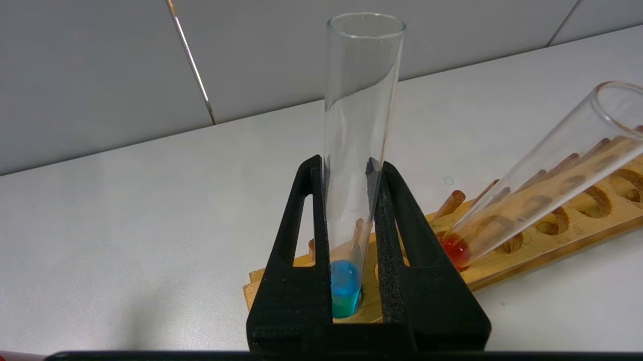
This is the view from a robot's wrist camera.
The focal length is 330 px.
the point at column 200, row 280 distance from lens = 10 in
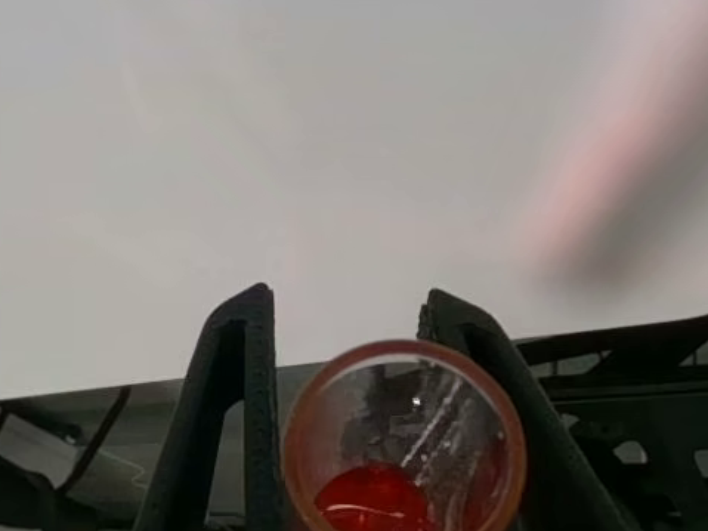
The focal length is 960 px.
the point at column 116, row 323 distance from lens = 14 in
